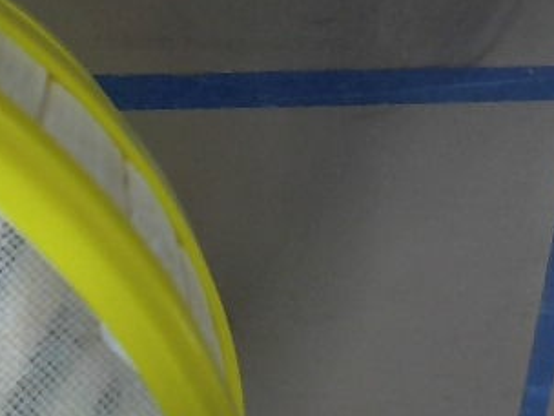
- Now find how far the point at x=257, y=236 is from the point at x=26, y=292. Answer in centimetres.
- 11.5 cm
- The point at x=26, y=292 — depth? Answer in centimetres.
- 14.0 cm
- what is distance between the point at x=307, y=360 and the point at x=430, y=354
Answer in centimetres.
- 4.1 cm
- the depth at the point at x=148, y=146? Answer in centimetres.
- 23.1 cm
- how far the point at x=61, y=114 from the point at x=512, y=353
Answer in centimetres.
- 20.9 cm
